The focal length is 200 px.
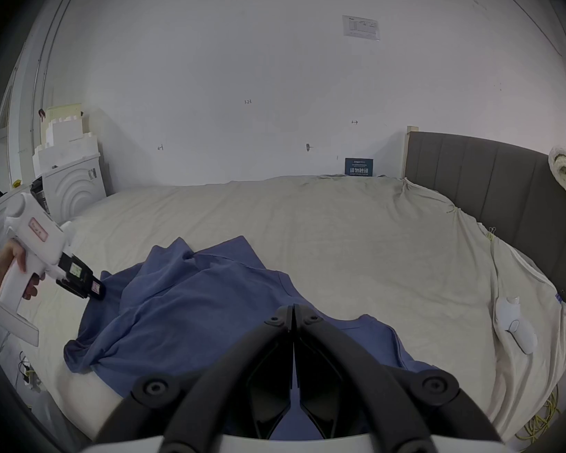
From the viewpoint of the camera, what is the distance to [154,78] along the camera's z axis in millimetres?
888

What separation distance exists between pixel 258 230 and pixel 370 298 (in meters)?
0.333

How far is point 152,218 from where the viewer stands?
648 millimetres

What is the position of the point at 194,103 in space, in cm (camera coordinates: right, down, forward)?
(-55.8, -74.2, 97.9)

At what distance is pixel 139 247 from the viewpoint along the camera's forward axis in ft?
1.528

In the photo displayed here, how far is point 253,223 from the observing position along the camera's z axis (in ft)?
1.873

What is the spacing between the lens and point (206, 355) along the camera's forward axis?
221 millimetres

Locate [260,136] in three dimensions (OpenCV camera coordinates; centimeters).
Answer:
(-13.9, -51.7, 105.7)

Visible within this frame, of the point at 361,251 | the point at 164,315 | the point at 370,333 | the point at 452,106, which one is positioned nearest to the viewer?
the point at 370,333

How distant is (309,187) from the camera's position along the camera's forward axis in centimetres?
87.7

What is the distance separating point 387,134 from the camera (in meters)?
0.980

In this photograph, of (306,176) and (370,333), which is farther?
(306,176)

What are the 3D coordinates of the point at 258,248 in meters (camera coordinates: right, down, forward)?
(-0.057, 0.052, 0.454)

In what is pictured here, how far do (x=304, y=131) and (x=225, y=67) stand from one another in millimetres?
631

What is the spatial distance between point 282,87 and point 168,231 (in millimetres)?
939

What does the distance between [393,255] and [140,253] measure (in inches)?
24.83

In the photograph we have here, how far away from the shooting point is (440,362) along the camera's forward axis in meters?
0.168

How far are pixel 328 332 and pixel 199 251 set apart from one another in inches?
17.00

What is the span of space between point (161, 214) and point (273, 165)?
0.685 metres

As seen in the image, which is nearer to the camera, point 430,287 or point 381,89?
point 430,287

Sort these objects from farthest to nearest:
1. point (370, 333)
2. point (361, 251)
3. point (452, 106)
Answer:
point (452, 106)
point (361, 251)
point (370, 333)

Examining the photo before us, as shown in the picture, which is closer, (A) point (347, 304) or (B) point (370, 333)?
(B) point (370, 333)

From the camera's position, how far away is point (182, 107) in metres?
0.987
